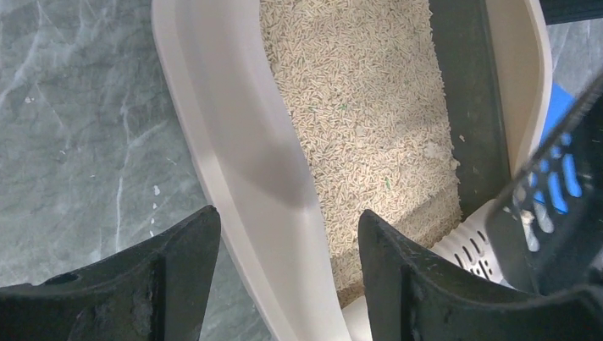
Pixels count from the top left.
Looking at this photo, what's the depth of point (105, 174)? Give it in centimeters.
23.4 centimeters

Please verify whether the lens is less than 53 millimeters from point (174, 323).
no

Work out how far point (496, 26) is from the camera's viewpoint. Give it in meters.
0.306 meters

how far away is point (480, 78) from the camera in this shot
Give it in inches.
13.2 inches

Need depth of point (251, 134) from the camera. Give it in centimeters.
18.4 centimeters

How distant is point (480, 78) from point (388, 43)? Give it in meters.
0.093 meters

